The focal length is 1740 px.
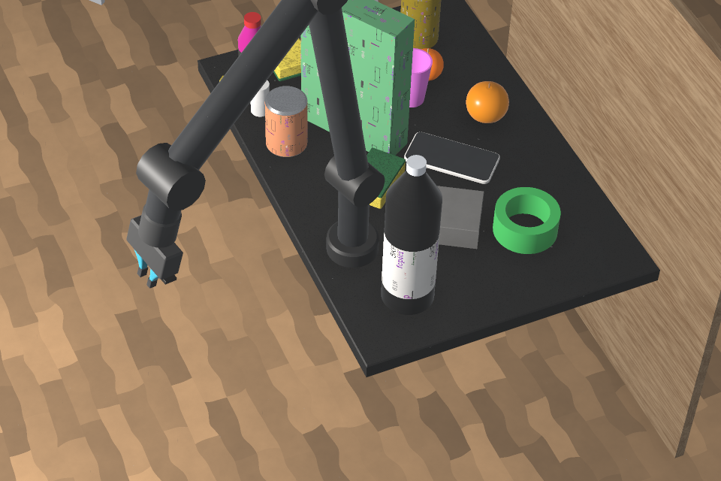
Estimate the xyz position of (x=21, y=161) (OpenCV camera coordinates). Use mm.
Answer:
(-763, -178, 3907)

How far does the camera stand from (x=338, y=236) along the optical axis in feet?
9.499

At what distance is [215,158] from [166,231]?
1.461 meters

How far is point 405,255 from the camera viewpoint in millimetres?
2734

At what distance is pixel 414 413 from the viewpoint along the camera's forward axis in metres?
3.463

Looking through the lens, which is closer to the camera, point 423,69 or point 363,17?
point 363,17

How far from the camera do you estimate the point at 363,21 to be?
9.453 ft

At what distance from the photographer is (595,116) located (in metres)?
3.296

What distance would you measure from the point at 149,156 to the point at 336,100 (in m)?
0.332

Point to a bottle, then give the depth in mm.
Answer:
(411, 240), 2704 mm

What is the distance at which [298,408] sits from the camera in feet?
11.367

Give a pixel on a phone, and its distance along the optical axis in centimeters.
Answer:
[454,157], 307.4 centimeters

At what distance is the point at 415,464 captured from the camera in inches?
133.09

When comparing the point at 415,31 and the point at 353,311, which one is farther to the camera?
the point at 415,31

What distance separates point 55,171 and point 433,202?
57.34 inches

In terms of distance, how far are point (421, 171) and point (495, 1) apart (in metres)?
1.769

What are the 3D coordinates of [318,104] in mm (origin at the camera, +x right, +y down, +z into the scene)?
(-75, -242, 3089)

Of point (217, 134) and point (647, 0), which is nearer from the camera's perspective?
point (217, 134)

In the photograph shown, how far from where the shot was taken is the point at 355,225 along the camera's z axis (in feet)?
9.349
